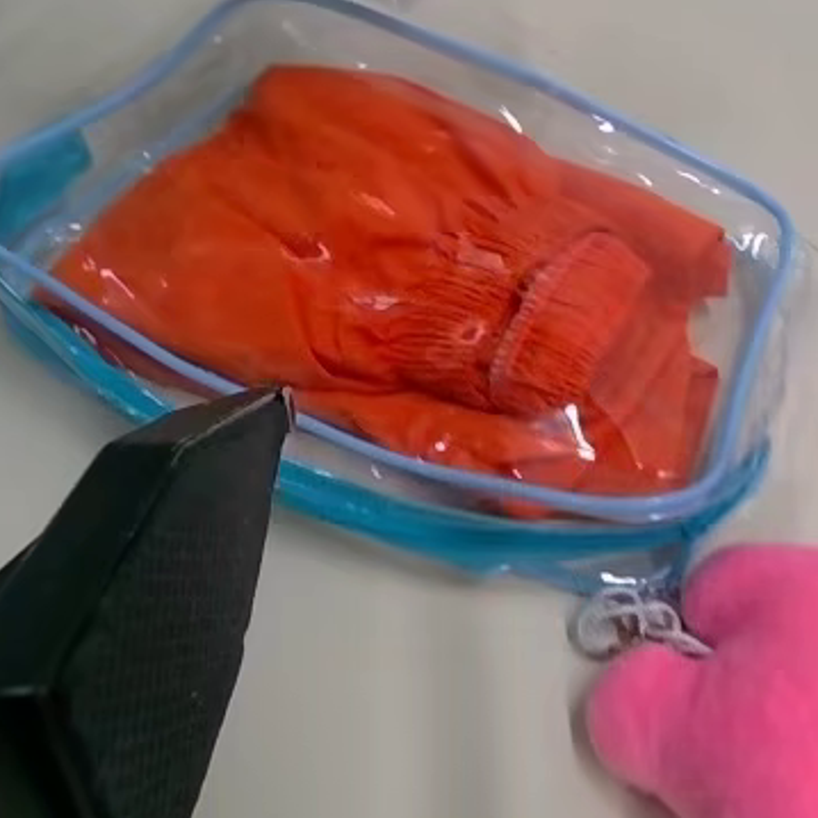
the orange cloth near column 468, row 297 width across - 0.197 m
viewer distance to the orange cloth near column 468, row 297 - 0.271 m
